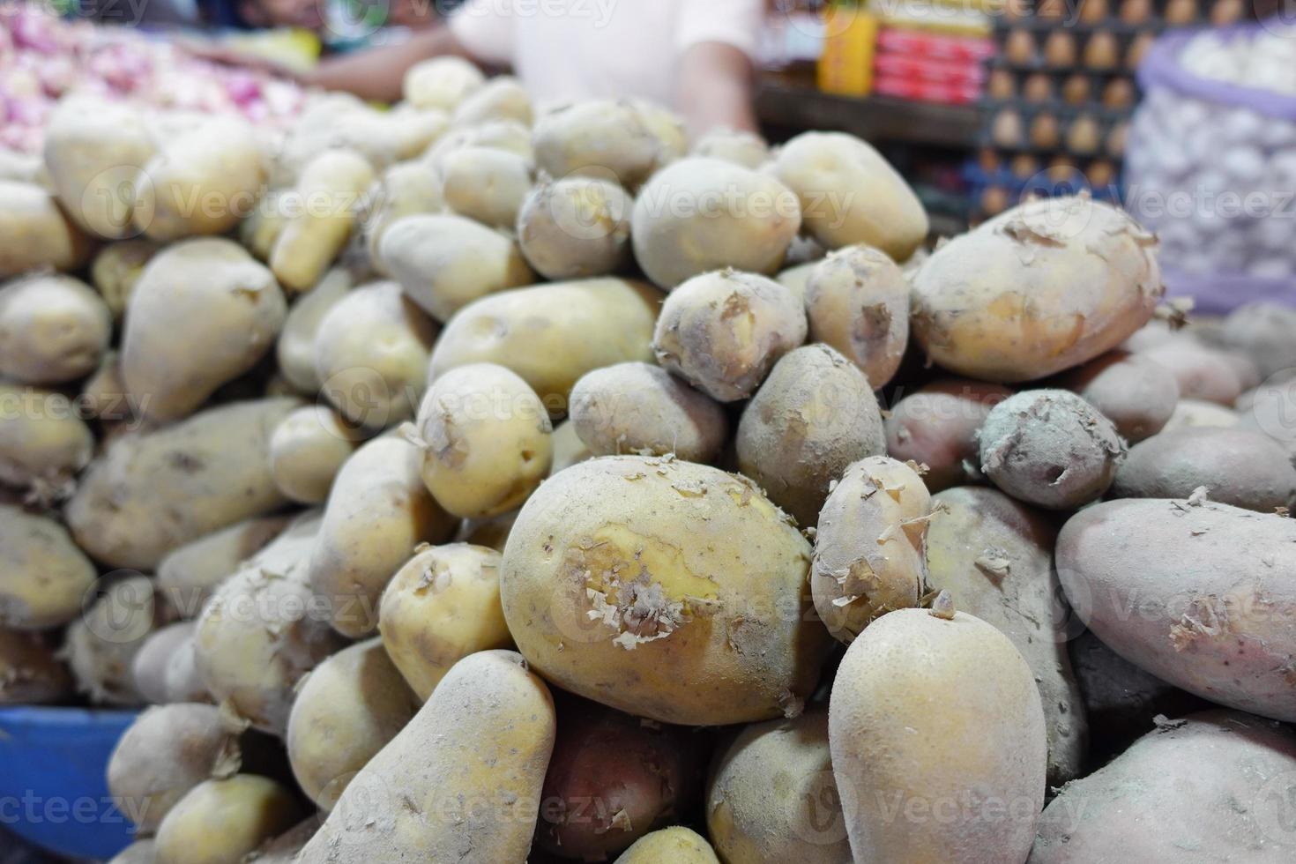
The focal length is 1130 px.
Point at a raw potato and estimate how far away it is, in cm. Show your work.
Position in the image: (664, 591)
Edges: (510, 532), (824, 656)
Size in the image = √((824 − 510)² + (656 − 532)²) = 338 px
Actual size ≈ 10.0 cm
Depth = focal length × actual size ÷ size in the image = 1130 × 10.0 ÷ 338 = 33.4 cm
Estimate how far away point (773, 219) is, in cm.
40.8
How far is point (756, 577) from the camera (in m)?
0.340
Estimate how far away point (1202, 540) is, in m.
0.326
